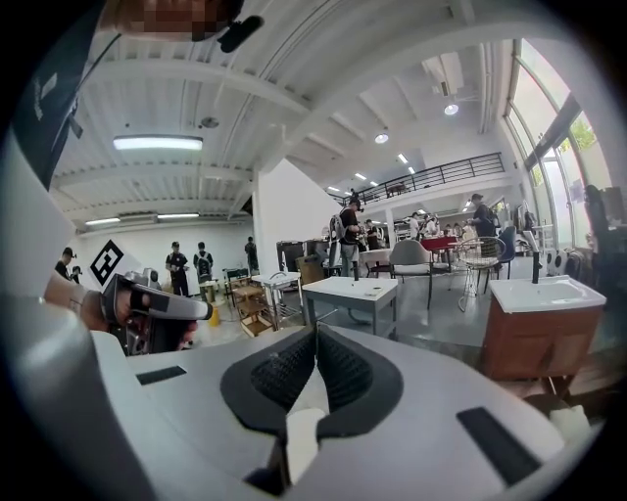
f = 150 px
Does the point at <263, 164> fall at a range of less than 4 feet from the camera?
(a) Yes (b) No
b
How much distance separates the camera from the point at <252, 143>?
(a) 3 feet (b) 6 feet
b
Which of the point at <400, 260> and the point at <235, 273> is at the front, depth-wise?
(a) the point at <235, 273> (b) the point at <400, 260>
b
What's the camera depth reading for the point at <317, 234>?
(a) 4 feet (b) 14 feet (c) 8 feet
b
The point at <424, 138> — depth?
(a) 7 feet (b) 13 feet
b
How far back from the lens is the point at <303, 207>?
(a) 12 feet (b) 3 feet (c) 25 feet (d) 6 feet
a
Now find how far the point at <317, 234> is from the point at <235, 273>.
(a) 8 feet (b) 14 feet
a
